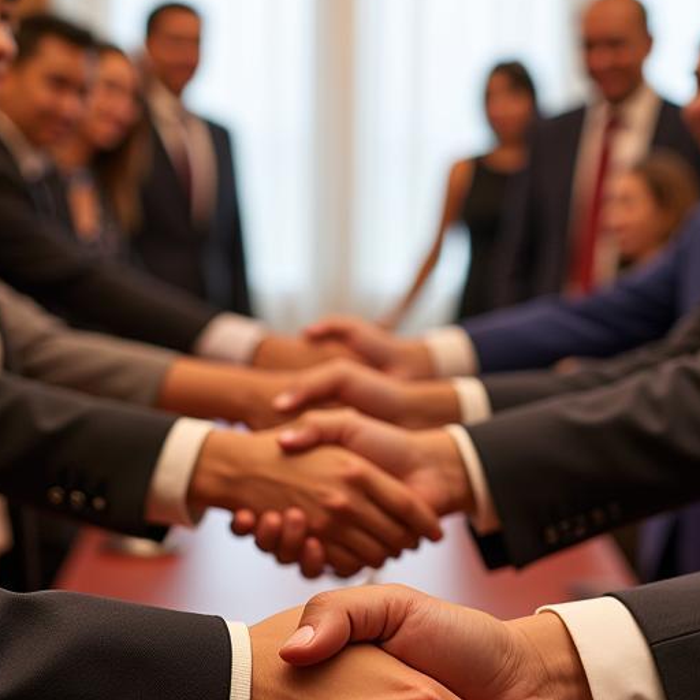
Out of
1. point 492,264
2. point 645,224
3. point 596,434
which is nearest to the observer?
point 596,434

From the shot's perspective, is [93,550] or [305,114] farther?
[305,114]

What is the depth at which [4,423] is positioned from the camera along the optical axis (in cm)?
212

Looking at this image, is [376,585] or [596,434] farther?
[596,434]

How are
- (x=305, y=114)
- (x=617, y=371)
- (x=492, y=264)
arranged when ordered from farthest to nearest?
1. (x=305, y=114)
2. (x=492, y=264)
3. (x=617, y=371)

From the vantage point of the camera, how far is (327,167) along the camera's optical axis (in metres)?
10.3

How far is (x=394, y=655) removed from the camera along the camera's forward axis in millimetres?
1391

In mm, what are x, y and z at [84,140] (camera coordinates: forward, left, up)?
(5880, 867, 684)

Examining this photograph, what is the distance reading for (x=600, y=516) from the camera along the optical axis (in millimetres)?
1957

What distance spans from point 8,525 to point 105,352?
0.46 metres

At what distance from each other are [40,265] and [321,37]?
679 centimetres

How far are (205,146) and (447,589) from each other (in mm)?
4374

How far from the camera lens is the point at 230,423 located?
9.35ft

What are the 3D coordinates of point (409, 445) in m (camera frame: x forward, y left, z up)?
(2.10, -0.07, -0.11)

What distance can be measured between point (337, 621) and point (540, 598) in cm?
193

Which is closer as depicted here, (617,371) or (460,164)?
(617,371)

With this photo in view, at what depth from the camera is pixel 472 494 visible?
79.5 inches

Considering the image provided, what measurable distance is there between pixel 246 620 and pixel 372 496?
3.01 ft

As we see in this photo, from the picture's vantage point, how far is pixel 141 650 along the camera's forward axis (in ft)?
4.02

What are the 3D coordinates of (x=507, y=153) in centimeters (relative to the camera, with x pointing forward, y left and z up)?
(778, -69, 85)

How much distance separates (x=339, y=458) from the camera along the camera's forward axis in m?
2.20

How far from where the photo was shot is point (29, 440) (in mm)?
2128

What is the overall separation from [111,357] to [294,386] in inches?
18.1
